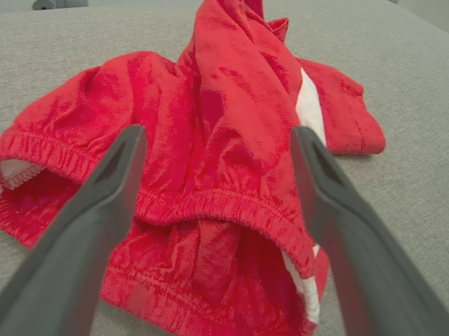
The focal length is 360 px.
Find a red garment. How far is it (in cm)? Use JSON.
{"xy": [218, 263], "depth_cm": 16.9}
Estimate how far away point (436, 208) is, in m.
0.26
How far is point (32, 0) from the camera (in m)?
0.64
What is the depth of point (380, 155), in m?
0.28
